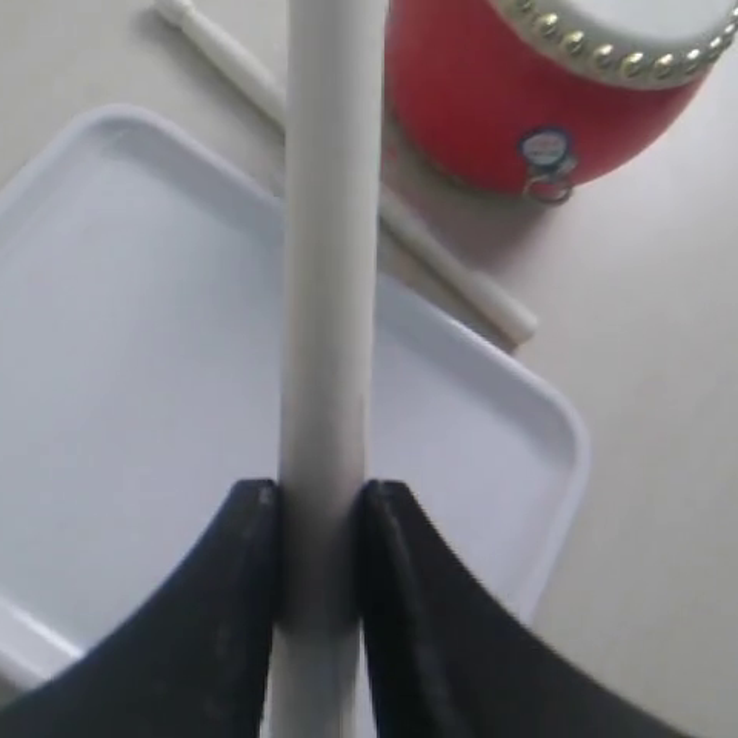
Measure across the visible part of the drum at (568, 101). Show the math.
Actual span ~ 11.9 cm
Edges: (391, 101), (688, 101)
Span in the image = 688 - 391 = 297 px
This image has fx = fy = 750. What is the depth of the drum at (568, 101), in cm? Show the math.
Depth = focal length * actual span / span in the image = 750 * 11.9 / 297 = 30.1 cm
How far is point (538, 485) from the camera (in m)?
0.320
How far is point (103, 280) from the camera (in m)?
0.297
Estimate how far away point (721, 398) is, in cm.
36.1
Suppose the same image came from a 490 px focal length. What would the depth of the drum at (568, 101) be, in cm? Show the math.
Depth = focal length * actual span / span in the image = 490 * 11.9 / 297 = 19.6 cm
